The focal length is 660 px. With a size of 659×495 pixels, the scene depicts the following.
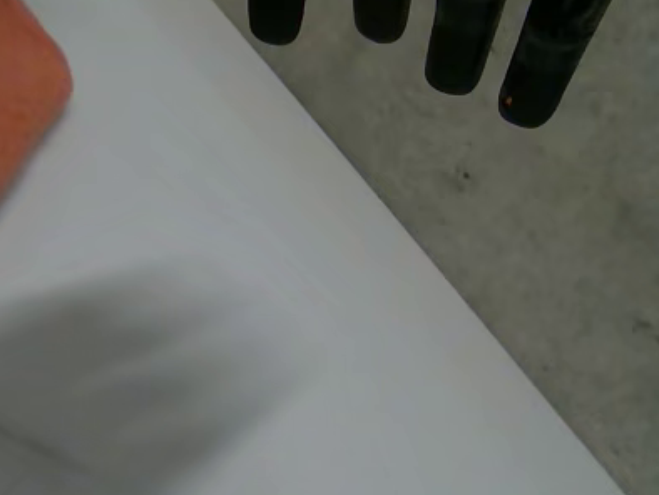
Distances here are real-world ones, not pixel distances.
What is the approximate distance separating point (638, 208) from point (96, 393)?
507 mm

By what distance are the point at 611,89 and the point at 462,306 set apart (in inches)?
8.87

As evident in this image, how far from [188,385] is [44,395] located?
6.9cm

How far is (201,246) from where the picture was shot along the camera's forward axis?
0.351 meters

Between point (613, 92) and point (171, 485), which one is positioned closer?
point (171, 485)

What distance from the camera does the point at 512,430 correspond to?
1.696 ft

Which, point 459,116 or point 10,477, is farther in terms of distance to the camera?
point 459,116

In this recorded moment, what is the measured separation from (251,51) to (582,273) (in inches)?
15.25

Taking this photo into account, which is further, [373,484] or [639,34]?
[639,34]

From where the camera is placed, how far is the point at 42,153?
0.301 m

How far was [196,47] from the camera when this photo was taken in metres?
0.563

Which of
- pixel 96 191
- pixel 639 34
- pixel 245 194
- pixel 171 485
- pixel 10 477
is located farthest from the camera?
pixel 639 34

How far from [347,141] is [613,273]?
0.275 m

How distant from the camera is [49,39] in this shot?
34.6 cm

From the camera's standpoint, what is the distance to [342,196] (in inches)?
23.08

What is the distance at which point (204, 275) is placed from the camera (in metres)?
0.336

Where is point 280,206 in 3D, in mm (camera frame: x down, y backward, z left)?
(-29, -467, 35)

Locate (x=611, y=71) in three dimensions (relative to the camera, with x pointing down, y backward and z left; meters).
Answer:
(-0.148, -0.587, -0.234)

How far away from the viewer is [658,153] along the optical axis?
1.909 feet

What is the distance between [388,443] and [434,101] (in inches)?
14.95

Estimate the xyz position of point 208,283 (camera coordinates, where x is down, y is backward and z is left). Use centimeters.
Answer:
(1.8, -33.3, 6.2)

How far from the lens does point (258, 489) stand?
0.262 metres

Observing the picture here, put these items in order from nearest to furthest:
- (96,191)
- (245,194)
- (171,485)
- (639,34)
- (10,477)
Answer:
(10,477) → (171,485) → (96,191) → (245,194) → (639,34)
